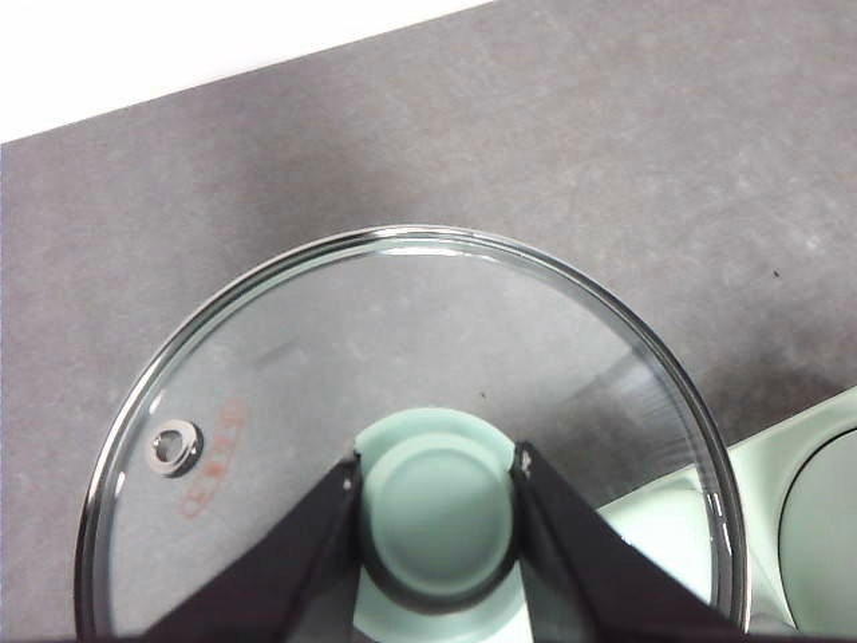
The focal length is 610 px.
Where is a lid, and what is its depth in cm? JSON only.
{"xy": [435, 347], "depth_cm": 36.6}
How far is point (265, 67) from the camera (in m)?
0.454
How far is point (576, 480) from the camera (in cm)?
35.4
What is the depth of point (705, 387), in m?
0.389
